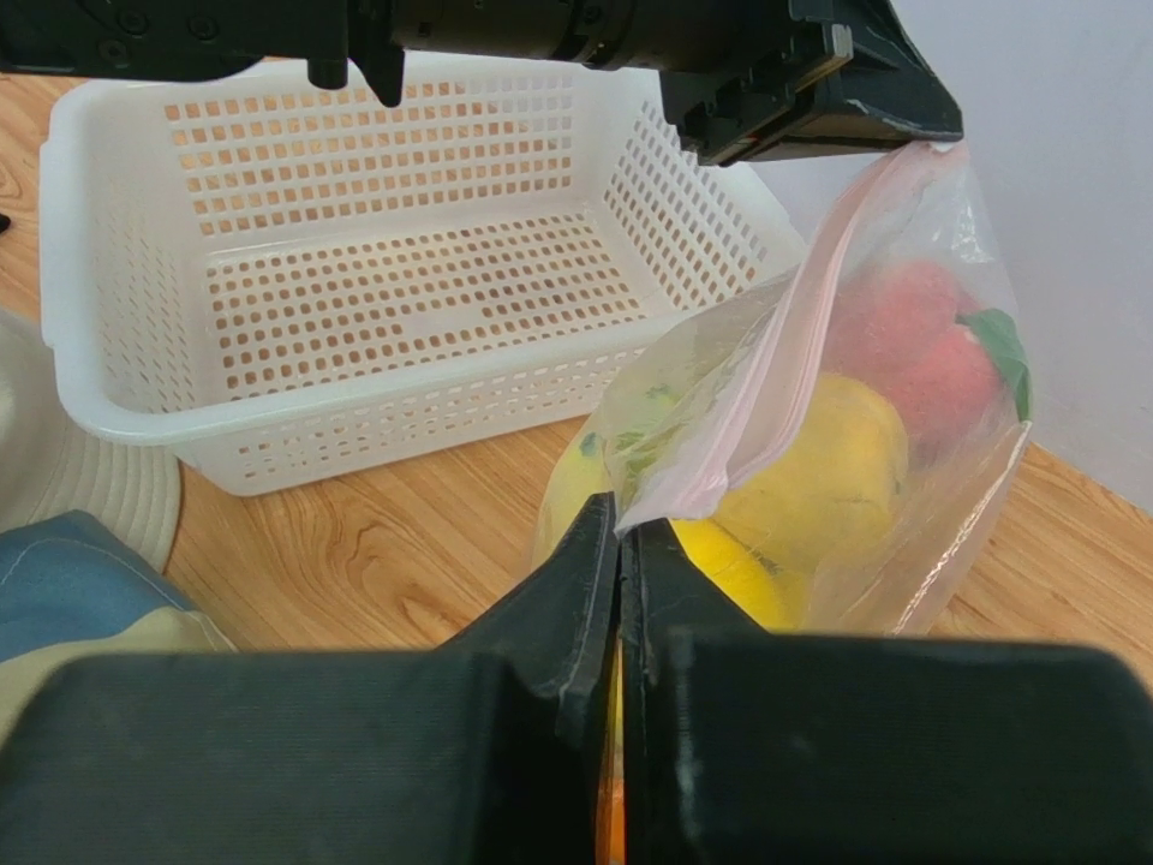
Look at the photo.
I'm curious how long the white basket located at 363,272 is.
approx. 0.350 metres
